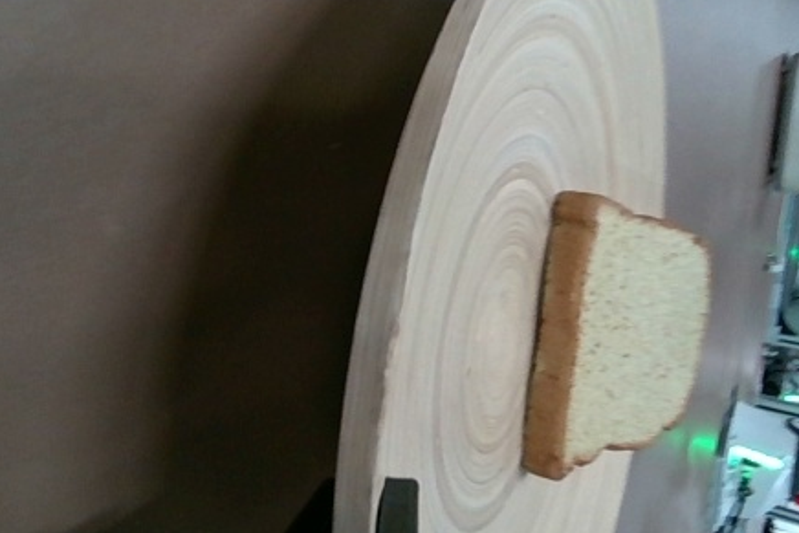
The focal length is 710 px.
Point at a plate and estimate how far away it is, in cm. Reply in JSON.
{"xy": [547, 79], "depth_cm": 22.5}
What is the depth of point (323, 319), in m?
0.193
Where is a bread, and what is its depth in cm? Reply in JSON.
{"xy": [618, 336], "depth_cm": 28.1}
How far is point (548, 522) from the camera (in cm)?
29.0
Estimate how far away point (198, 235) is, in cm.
15.0
